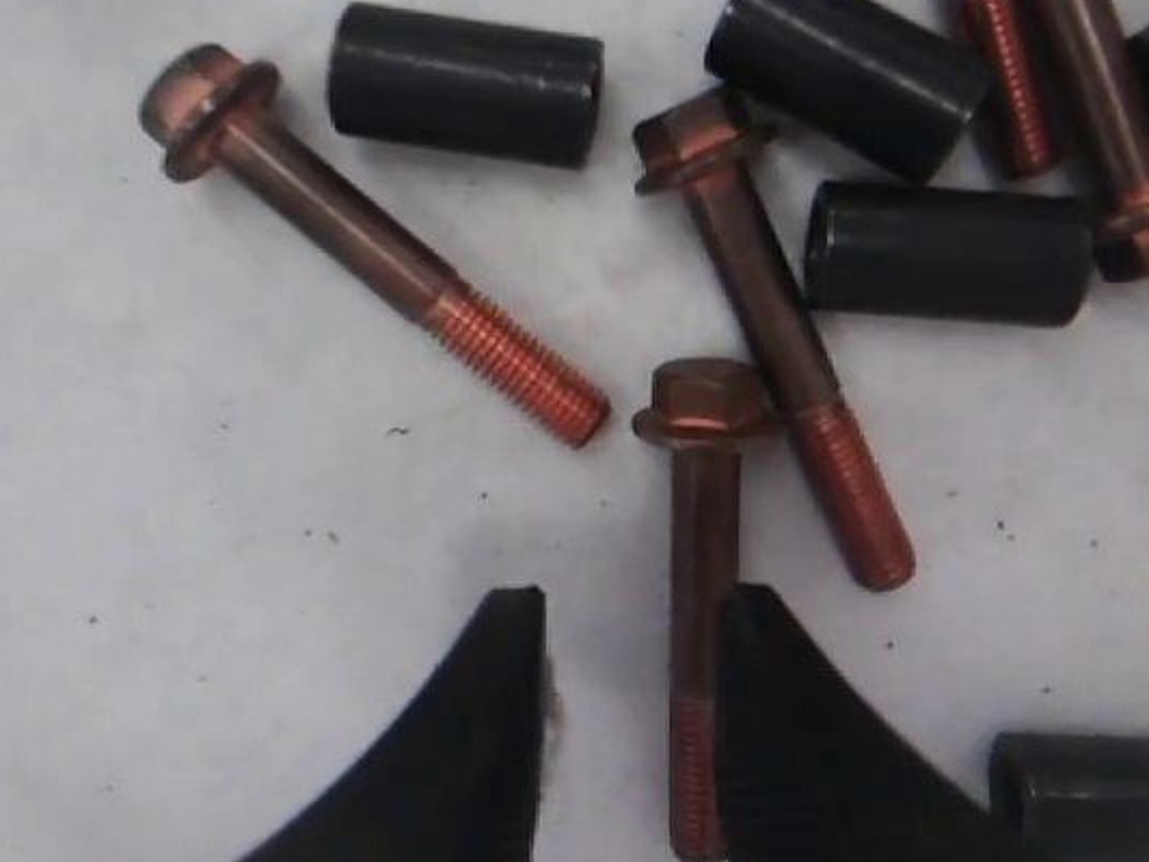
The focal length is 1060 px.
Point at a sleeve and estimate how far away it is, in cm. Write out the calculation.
Location: (465, 78)
Opposite edges: (328, 65), (600, 106)
Apparent span = √((600 - 328)² + (106 - 65)²) = 275 px
Physical span ≈ 3.5 cm
Depth = focal length × physical span / apparent span = 1060 × 3.5 / 275 = 13.5 cm
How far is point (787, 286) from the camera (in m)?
0.15
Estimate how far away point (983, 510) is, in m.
0.17
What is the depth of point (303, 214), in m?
0.14
